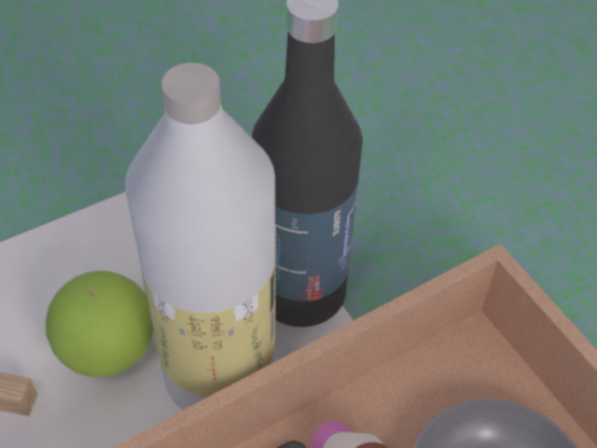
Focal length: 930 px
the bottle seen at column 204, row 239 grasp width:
0.08 m
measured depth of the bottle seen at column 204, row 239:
0.52 m
